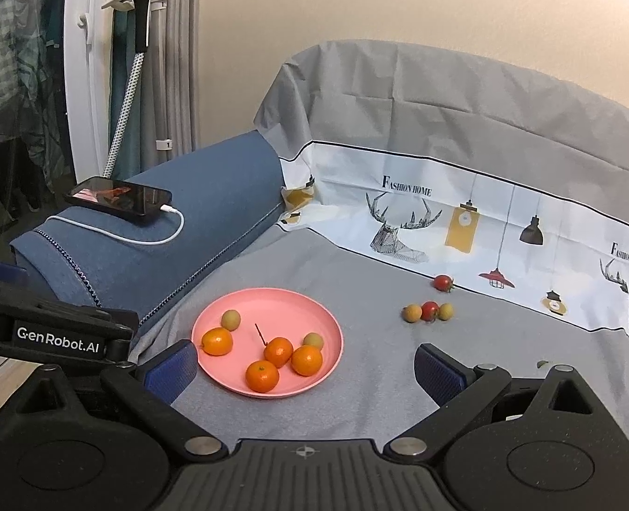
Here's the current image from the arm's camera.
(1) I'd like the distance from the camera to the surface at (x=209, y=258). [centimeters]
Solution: Approx. 55.8 cm
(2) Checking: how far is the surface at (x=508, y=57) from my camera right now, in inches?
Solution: Approx. 27.0 in
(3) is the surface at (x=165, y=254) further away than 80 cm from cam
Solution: No
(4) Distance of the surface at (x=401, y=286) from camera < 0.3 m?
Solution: No
